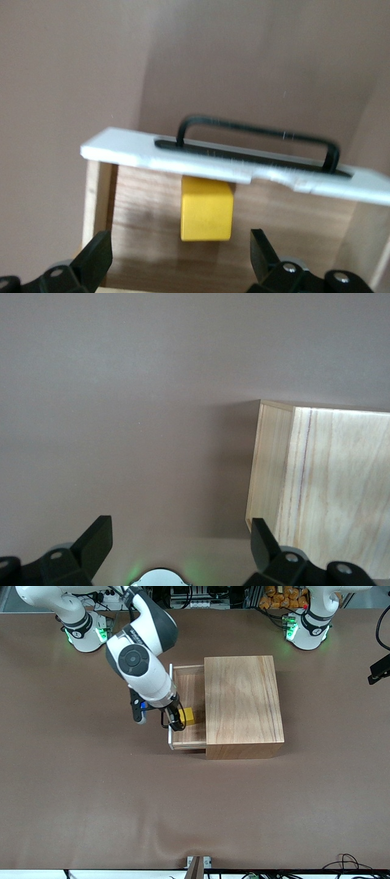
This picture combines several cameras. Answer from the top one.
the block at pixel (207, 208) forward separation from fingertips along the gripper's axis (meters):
0.060
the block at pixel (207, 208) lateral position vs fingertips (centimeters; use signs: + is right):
2.2
